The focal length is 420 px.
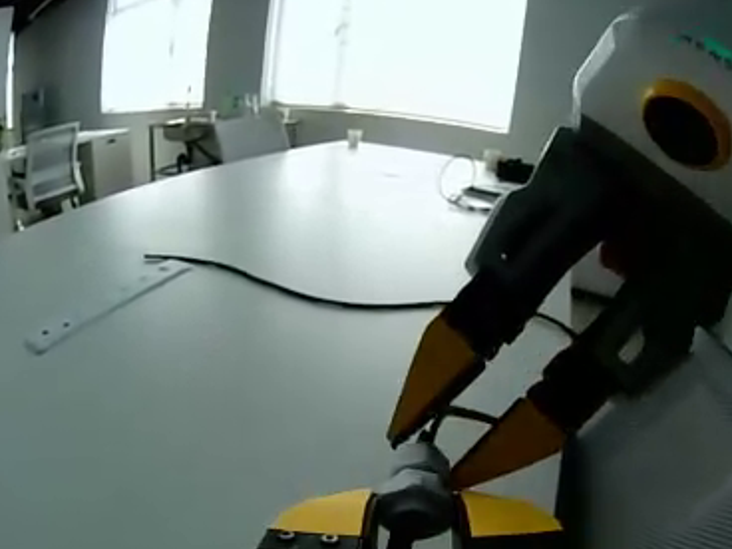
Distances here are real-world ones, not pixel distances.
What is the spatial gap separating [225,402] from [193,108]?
3.612m

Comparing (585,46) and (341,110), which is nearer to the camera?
(585,46)

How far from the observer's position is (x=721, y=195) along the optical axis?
84 millimetres

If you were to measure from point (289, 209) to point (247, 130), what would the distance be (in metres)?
0.962

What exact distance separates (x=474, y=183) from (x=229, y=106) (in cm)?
246.5

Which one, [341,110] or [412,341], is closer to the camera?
[412,341]

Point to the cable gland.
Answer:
[410,502]

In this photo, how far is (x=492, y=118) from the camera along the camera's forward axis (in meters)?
2.323

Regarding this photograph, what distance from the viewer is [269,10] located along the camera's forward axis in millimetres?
2650

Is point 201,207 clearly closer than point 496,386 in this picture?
No

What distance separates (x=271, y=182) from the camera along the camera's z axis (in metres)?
1.202

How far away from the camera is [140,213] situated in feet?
2.950

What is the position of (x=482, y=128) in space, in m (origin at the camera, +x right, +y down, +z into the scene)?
(0.664, -0.871, 2.314)

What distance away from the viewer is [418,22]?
7.535ft

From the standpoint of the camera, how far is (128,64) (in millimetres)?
3543

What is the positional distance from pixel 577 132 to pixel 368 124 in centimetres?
268.7

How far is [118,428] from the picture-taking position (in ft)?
1.061

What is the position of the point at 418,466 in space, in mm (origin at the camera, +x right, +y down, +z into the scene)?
(15, 56, 114)
